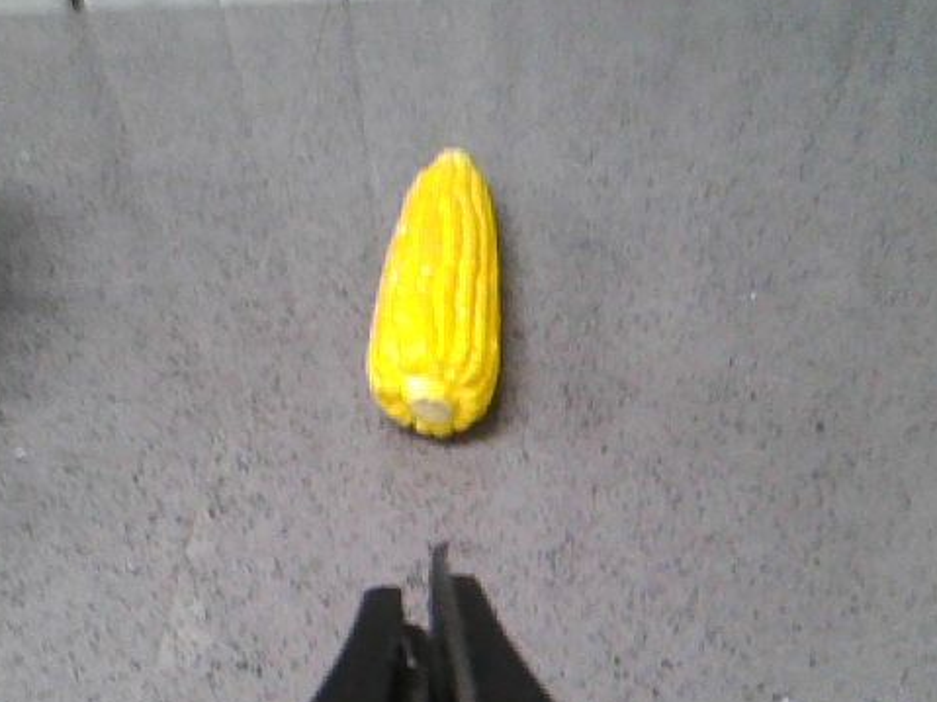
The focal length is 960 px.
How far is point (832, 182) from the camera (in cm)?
48.9
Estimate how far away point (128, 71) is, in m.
0.622
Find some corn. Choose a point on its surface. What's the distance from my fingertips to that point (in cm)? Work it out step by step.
Where the fingertips would meet: pixel (431, 657), depth: about 11.7 cm
Corn: pixel (437, 309), depth: about 37.1 cm
Ahead = object depth - fingertip depth = 37.1 - 11.7 = 25.4 cm
Right of the fingertips: about 0.9 cm
Down from the fingertips: about -6.4 cm
Straight-line distance = sqrt(ahead^2 + right^2 + down^2) = sqrt(25.4^2 + 0.9^2 + (-6.4)^2) = 26.2 cm
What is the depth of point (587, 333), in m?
0.422
